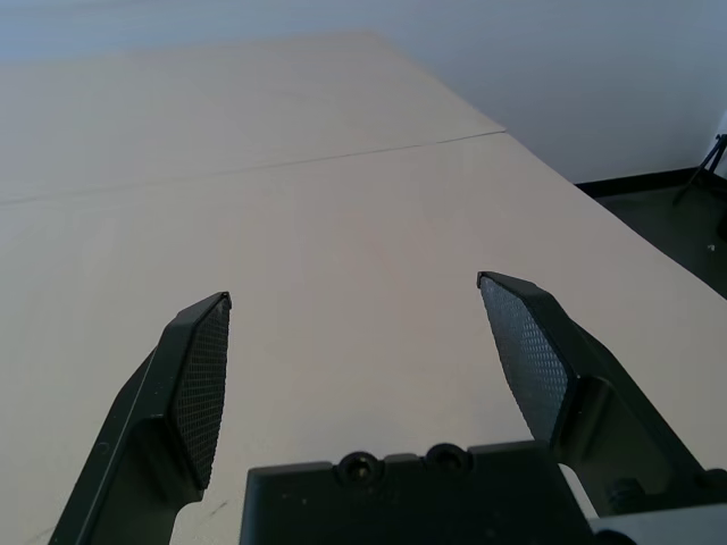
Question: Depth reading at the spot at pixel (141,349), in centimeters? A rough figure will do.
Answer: ~24 centimetres.

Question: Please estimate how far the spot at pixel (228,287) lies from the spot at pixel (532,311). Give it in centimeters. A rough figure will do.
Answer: ~21 centimetres.

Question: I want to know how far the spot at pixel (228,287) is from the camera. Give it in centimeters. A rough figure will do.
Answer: ~28 centimetres.

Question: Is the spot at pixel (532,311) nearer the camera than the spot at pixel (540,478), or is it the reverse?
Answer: The spot at pixel (540,478).

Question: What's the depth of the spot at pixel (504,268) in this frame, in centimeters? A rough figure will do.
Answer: ~28 centimetres.

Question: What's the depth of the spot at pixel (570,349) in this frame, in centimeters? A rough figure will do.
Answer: ~9 centimetres.

